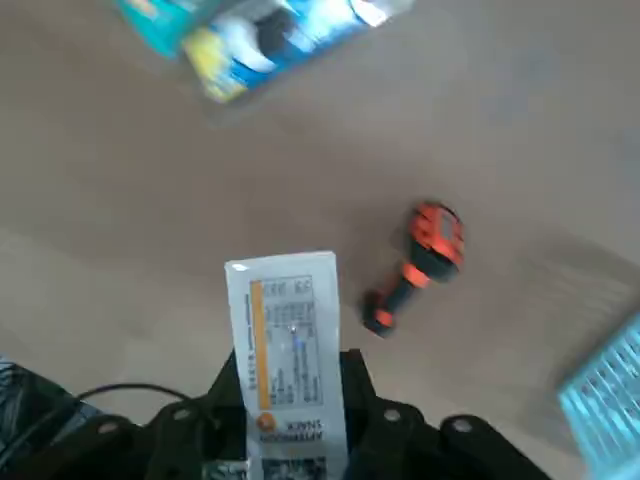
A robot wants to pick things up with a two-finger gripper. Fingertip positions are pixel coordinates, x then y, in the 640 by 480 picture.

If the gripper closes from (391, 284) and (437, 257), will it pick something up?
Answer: No

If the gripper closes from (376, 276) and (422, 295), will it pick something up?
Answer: Yes

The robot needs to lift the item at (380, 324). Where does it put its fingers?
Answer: [[393, 255], [433, 286]]

